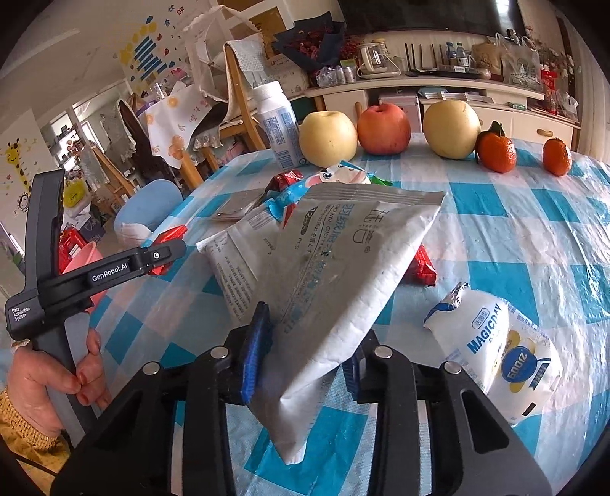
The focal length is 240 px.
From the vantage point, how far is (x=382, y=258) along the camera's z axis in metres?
0.079

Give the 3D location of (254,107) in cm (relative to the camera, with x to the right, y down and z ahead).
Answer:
(-29.4, -89.1, 126.3)

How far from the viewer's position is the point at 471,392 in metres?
0.049

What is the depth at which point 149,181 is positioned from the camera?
1456mm

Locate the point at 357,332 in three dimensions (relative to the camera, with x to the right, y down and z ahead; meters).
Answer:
(0.020, 0.029, 0.077)

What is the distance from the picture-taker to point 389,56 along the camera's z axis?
982 mm

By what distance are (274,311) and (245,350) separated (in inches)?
1.40

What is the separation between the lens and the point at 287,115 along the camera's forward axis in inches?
11.15

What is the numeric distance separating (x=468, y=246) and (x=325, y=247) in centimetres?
12.8

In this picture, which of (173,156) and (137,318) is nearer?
(137,318)

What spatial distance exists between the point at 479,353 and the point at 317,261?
0.315 ft

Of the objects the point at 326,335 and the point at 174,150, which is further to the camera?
the point at 174,150

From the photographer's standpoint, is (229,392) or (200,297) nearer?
(229,392)

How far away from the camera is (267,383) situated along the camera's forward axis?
0.084 meters

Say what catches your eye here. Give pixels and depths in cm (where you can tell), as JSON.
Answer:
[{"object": "white MAGICDAY packet", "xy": [500, 347]}, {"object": "large white paper-like bag", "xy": [336, 267], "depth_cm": 9.5}]

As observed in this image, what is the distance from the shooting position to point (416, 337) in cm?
12.0

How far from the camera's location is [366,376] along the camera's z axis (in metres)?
0.069

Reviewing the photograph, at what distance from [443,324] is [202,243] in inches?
8.85
